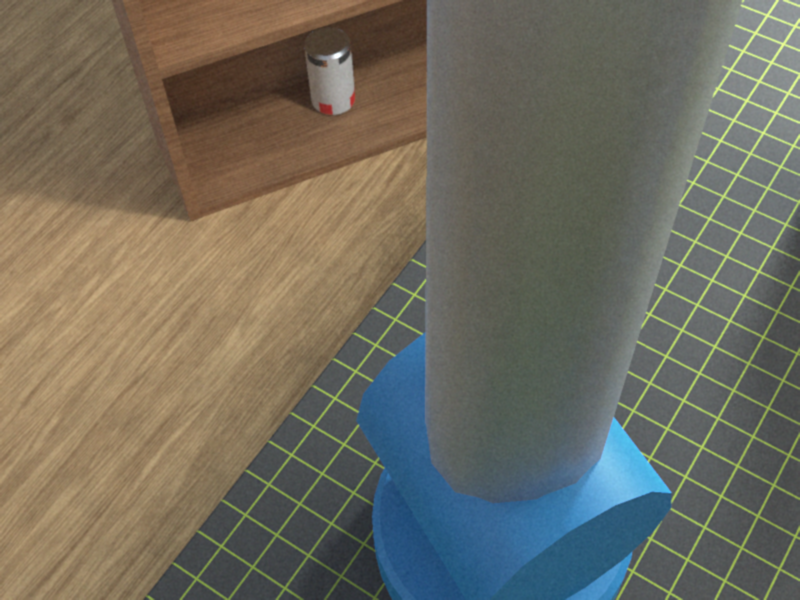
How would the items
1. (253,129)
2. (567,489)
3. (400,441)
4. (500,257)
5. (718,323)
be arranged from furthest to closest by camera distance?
(253,129), (718,323), (400,441), (567,489), (500,257)

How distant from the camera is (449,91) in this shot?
0.296 m

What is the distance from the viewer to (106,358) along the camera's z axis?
147.6 cm

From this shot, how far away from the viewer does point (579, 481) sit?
1.549ft

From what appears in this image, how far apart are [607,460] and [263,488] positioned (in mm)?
229

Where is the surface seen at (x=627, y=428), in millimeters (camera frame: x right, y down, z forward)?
(133, 75, 649)

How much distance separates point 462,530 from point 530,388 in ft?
0.392

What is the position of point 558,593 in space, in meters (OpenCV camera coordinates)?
(0.076, 0.140, 0.532)

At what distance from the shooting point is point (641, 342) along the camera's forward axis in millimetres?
680

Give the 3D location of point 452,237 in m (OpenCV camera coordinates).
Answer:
(0.016, -0.019, 0.345)

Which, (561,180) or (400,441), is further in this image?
(400,441)

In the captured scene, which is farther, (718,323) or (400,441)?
(718,323)

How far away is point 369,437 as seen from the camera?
0.539m

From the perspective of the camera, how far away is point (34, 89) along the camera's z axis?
68.84 inches

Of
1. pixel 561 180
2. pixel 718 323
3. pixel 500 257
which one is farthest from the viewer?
pixel 718 323

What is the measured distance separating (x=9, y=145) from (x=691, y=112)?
5.114 ft

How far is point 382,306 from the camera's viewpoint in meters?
0.700

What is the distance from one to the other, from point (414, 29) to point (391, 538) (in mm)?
1275

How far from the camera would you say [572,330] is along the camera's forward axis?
0.357 meters

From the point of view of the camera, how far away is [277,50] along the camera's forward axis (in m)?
1.646

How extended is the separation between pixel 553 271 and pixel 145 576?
1092 millimetres

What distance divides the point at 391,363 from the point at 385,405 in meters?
0.020
